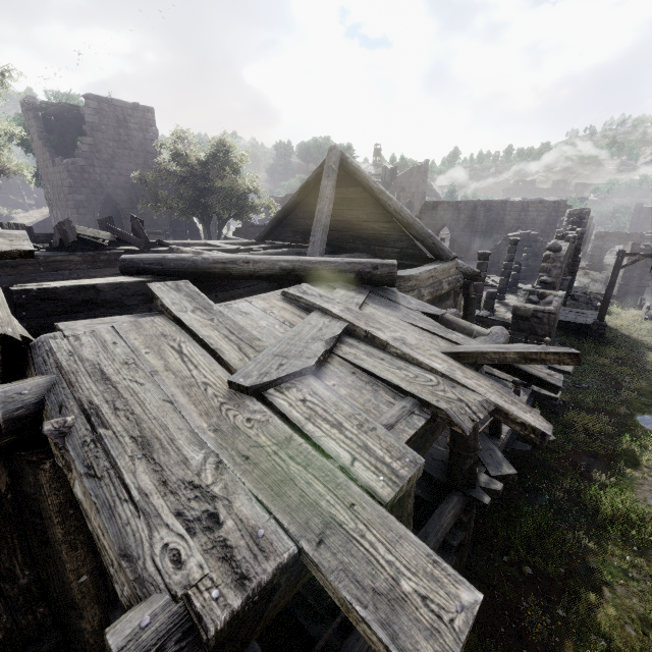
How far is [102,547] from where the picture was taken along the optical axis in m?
1.60

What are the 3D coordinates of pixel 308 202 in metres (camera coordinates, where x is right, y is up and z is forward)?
(-0.66, 4.58, 12.07)

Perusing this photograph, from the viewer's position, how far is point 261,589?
141 centimetres

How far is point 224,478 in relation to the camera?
6.06ft

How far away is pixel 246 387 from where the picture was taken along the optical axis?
2418mm

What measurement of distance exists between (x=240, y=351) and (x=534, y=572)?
23.9 ft

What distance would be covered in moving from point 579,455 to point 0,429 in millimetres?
12016

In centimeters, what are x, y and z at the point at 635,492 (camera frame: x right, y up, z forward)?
(711, -383, 749)

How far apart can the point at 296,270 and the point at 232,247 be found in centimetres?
694

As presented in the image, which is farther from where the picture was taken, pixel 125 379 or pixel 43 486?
pixel 43 486

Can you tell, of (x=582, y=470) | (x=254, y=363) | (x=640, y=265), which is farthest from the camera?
(x=640, y=265)

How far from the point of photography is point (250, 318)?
368cm

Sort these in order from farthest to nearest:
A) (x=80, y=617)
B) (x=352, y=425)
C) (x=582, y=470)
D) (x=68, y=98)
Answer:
(x=68, y=98), (x=582, y=470), (x=80, y=617), (x=352, y=425)

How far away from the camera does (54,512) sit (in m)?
2.88

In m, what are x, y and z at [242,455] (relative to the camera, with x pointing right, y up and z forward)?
(-0.51, -0.79, 1.98)

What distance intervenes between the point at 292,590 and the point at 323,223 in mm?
7994

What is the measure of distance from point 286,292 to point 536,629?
265 inches

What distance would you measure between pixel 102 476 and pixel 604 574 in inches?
340

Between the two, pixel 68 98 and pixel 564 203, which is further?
pixel 564 203

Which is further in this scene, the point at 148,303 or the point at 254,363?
the point at 148,303

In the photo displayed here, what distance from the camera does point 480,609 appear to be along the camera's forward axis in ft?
18.5

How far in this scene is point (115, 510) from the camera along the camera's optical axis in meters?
1.63

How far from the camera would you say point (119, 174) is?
2205 cm
